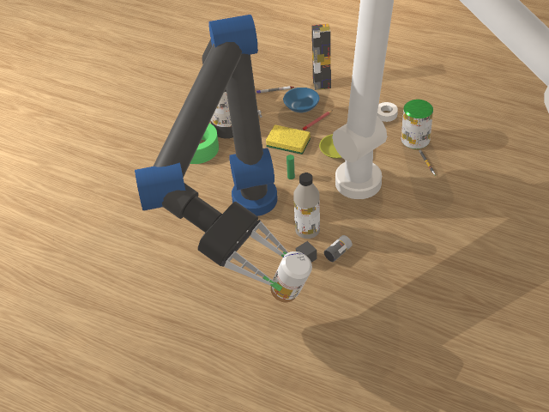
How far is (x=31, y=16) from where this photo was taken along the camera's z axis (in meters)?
2.659

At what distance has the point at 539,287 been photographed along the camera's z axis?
1.806 metres

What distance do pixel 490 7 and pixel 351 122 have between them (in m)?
0.546

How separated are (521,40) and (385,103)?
87.5 cm

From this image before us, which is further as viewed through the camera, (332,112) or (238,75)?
(332,112)

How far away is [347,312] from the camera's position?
1786mm

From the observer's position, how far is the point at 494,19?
1.388 m

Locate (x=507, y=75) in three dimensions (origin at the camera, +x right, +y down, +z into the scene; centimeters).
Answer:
(65.3, -36.7, 232.5)

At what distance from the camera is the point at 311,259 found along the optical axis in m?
1.881

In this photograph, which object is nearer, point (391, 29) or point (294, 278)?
point (294, 278)

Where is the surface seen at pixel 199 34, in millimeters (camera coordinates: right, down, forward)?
(-230, -524, 2540)

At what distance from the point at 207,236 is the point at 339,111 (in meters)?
0.788

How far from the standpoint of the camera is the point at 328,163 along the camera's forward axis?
211.2 cm

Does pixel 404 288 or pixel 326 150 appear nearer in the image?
pixel 404 288

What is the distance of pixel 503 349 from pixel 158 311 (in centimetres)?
73.6

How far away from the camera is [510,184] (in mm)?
2028

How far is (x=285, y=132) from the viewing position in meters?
2.166
